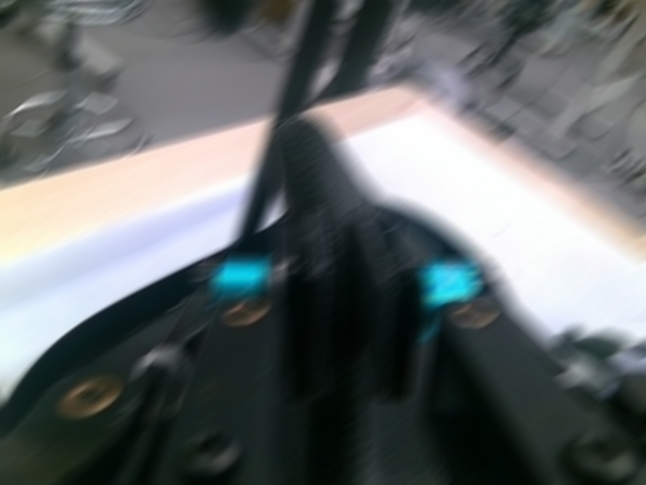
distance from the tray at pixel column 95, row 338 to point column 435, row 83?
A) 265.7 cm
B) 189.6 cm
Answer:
B
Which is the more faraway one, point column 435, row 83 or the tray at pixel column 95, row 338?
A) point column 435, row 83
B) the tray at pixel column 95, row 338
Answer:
A
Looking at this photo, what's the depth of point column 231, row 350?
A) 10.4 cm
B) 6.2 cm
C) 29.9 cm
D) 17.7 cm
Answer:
B
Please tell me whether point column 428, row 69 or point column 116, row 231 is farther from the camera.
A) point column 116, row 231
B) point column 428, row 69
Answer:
B
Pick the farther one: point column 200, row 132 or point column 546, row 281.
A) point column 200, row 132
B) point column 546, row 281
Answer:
A
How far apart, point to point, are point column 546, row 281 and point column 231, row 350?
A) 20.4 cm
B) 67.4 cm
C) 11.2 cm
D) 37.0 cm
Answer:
D
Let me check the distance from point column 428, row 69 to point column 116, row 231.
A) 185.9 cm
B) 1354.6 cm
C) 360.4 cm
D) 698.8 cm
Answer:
A
